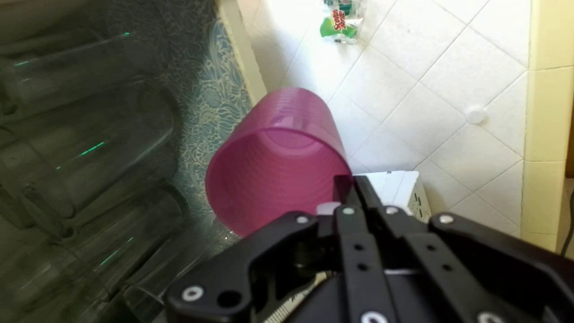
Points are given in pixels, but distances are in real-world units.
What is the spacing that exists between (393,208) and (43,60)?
0.270 metres

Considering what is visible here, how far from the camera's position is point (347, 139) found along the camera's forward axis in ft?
2.285

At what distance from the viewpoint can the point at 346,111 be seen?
0.662 m

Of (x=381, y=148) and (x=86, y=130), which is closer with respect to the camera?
(x=86, y=130)

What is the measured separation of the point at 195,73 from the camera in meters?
0.305

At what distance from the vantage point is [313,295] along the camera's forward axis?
88 millimetres

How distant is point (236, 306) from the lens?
0.283 feet

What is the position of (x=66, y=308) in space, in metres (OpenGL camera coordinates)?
(-0.274, -0.178, -0.404)

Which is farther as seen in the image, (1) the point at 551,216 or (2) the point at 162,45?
(1) the point at 551,216

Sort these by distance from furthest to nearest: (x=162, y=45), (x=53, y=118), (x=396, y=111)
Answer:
1. (x=396, y=111)
2. (x=162, y=45)
3. (x=53, y=118)

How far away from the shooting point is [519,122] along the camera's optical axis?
522mm

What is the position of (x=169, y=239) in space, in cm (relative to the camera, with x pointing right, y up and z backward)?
(-15.8, -10.1, -43.4)

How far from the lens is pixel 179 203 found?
0.434m

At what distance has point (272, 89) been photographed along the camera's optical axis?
0.718m

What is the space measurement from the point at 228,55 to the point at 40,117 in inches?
6.23

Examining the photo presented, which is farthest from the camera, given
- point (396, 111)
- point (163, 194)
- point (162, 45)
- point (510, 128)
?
point (396, 111)

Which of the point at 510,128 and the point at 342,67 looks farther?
the point at 342,67

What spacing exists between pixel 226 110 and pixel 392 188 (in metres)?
0.415

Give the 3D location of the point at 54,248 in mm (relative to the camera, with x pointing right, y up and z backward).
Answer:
(-272, -99, -381)

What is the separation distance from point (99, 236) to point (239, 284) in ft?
1.211

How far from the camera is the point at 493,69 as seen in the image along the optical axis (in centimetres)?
50.3

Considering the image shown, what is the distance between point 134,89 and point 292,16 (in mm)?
388

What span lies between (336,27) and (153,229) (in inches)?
16.91
